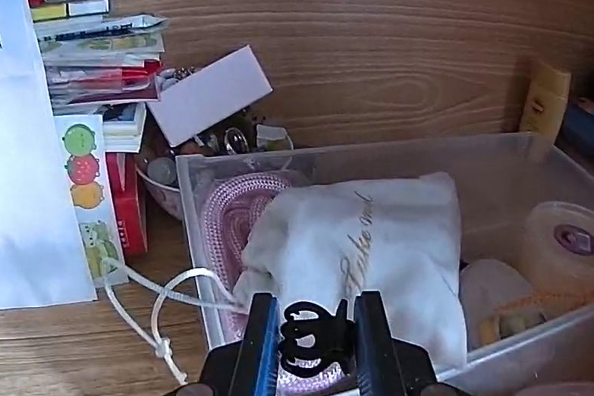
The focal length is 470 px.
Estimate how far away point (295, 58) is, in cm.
35.7
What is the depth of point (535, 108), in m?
0.423
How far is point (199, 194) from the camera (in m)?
0.231
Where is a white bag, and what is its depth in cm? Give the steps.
Pixel: (321, 244)
Edges: (237, 281), (458, 269)
Apparent size = sqrt((458 - 237)^2 + (281 - 269)^2) = 221 px
Actual size ≈ 8.9 cm
Distance from the camera = focal length * actual size / apparent size = 470 * 8.9 / 221 = 18.9 cm
